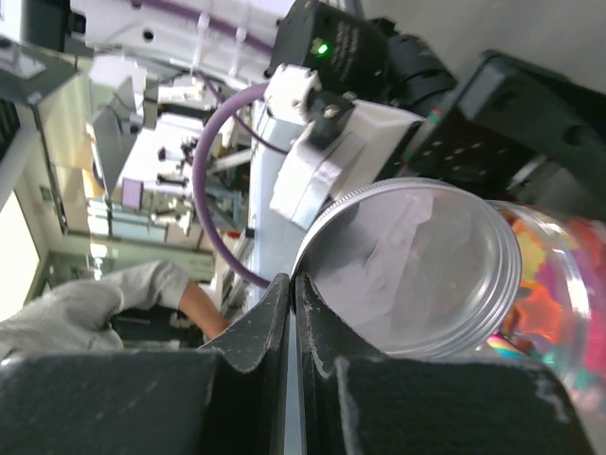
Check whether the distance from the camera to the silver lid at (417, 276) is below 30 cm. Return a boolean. true
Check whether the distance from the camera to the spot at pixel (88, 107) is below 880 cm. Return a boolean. true
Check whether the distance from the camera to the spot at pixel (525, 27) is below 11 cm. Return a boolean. false
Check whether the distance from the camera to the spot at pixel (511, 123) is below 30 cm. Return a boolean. true
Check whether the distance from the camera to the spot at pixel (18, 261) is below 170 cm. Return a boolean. false
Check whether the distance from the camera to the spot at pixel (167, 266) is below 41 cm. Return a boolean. false
